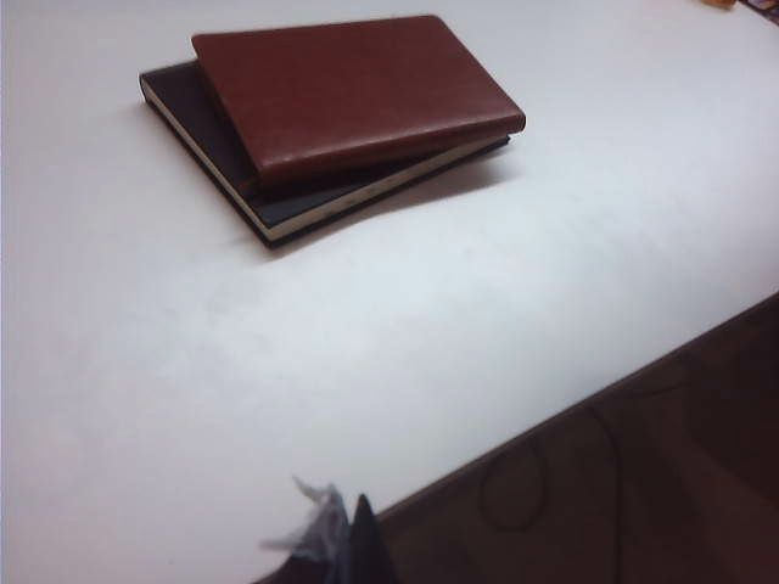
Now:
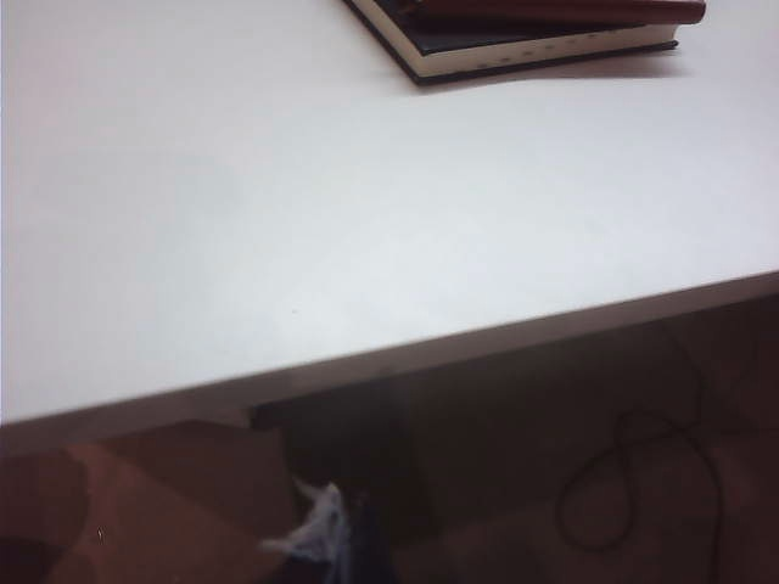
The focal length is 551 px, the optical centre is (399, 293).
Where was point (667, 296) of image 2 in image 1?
[505, 445]
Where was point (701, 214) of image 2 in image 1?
[532, 344]
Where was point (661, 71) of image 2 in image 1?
[499, 175]
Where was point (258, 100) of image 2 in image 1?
[111, 307]
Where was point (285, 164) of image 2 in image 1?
[146, 384]
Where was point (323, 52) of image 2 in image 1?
[171, 227]
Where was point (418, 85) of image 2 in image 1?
[270, 248]
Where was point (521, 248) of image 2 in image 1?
[377, 428]
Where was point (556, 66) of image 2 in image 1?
[400, 192]
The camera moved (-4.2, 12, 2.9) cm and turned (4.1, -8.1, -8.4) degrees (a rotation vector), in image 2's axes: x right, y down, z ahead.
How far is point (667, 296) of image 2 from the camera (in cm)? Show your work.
Same point in image 1: (505, 445)
Lens distortion: small
Corrected for the turn = (505, 445) rotated by (-4.1, 8.1, 8.4) degrees = (564, 515)
Disparity in y = 515 − 296 = 219 px
Pixels from centre = 515 − 293 = 222 px
Depth = (focal length × move down − pixels from centre × move ahead) / disparity = (551 × 12 − 222 × 2.9) / 219 = (6612 − 643.8) / 219 = 5968.2 / 219 = 27.3 cm
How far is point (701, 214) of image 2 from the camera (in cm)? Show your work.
Same point in image 1: (532, 344)
Lens distortion: small
Corrected for the turn = (532, 344) rotated by (-4.1, 8.1, 8.4) degrees = (607, 413)
Disparity in y = 413 − 214 = 199 px
Pixels from centre = 413 − 293 = 120 px
Depth = (focal length × move down − pixels from centre × move ahead) / disparity = (551 × 12 − 120 × 2.9) / 199 = (6612 − 348) / 199 = 6264 / 199 = 31.5 cm
